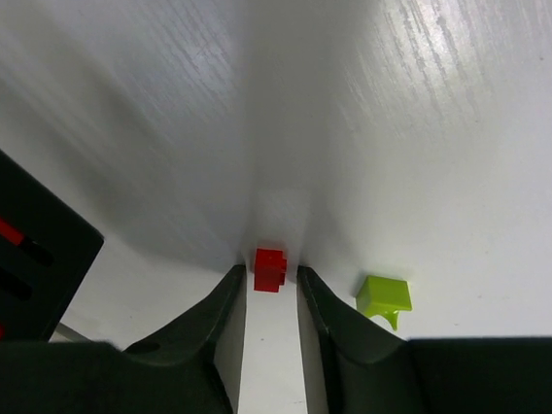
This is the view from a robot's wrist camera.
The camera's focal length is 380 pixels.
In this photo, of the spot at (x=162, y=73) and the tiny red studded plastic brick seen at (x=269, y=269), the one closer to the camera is the spot at (x=162, y=73).
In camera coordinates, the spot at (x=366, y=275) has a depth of one hundred forty-five millimetres.
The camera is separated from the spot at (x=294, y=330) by one hundred seventy-five millimetres.
